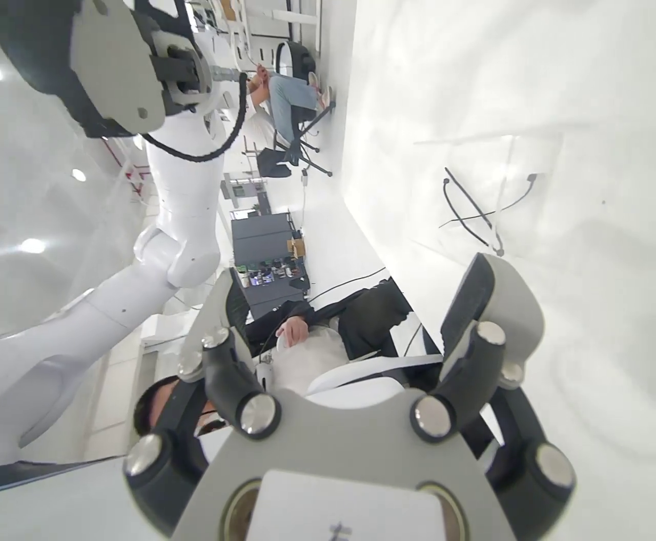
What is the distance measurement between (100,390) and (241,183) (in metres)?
3.965

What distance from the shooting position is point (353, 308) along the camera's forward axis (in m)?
0.918

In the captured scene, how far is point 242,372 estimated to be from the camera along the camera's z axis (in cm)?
7.0

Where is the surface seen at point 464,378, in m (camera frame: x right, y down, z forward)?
(0.032, 0.035, 0.063)

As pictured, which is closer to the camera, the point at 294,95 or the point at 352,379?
the point at 352,379

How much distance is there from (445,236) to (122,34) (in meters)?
0.262

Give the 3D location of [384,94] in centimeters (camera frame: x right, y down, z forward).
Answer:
(4.7, -20.6, 29.5)

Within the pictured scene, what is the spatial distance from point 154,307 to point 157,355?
529.6cm

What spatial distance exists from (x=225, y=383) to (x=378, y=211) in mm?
327

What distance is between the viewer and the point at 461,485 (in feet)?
0.159

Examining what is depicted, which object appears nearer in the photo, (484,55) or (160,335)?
(484,55)

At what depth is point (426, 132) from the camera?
23.9cm

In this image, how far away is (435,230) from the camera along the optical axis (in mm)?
254

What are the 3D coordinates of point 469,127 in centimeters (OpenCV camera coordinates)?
(10.3, -10.6, 19.3)

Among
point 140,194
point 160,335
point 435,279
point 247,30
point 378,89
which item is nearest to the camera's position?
point 435,279

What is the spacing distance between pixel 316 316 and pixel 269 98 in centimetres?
203.6

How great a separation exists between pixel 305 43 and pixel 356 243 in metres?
2.187

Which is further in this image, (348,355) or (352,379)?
(348,355)

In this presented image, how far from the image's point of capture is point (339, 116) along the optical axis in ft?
6.693

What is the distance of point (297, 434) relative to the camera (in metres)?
0.055

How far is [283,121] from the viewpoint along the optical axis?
2121mm

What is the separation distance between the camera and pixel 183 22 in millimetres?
188

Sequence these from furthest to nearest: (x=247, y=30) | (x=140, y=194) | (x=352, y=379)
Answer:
(x=140, y=194)
(x=247, y=30)
(x=352, y=379)
